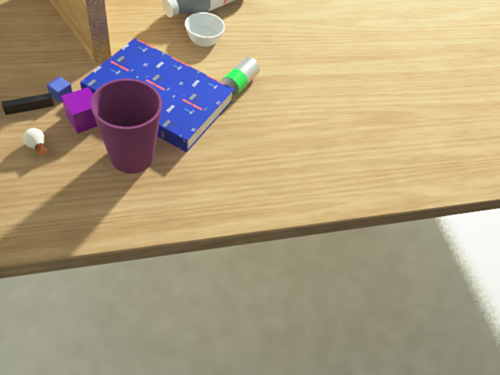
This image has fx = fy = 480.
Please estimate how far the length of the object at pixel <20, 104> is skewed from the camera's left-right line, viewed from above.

23°.

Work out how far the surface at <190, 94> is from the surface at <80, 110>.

15 centimeters.

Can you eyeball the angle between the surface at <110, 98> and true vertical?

7°.

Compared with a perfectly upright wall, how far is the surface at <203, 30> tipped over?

89°.

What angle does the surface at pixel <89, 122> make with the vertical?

0°.

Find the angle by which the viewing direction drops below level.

54°.

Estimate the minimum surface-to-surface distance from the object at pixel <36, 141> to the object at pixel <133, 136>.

8 centimeters.

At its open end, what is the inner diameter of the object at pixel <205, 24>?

6 centimeters.

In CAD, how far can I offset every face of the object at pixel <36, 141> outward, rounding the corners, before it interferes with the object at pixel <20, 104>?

5 centimeters.

